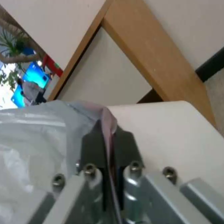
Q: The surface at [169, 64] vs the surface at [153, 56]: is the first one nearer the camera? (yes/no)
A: No
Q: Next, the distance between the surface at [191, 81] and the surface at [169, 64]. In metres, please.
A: Approx. 0.135 meters
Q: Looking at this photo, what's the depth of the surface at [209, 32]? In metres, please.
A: Approx. 0.616 meters
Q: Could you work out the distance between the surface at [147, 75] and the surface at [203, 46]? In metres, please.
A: Approx. 0.402 meters
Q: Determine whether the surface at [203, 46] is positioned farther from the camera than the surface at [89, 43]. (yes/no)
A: Yes
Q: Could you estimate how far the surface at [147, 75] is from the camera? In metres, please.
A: Approx. 0.361 meters
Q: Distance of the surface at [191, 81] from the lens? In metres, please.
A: Approx. 0.573 meters
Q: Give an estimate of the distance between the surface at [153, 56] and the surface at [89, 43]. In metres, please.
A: Approx. 0.174 meters
